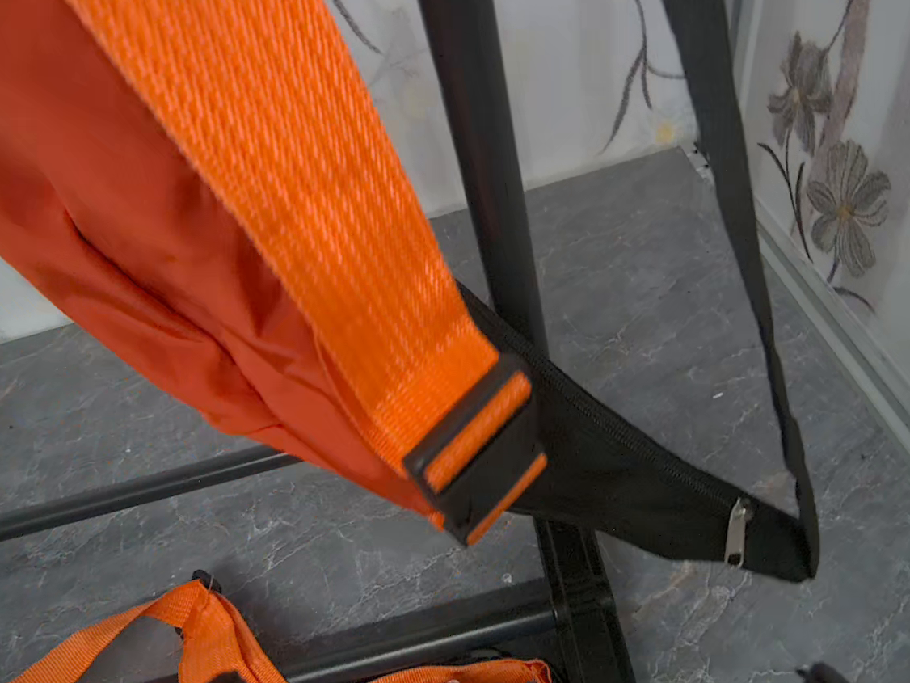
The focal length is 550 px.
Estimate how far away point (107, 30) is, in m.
0.095
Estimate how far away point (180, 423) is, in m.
0.503
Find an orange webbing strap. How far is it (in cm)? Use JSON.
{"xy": [204, 11], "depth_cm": 10.1}
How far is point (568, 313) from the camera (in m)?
0.500
